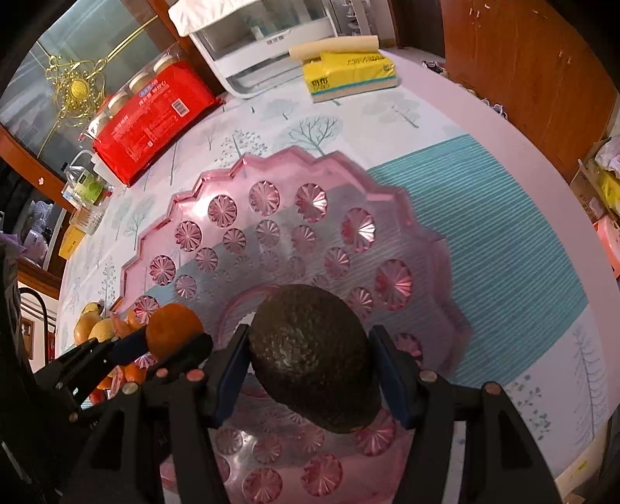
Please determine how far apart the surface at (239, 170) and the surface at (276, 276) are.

Close to 95 mm.

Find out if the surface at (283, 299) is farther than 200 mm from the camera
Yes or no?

No.

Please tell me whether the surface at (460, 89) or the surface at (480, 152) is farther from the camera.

Looks like the surface at (460, 89).

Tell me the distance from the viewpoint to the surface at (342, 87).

It's roughly 272 mm from the lens.

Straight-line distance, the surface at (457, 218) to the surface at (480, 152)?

It's about 103 mm.

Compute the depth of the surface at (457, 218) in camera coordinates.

Around 173 mm.

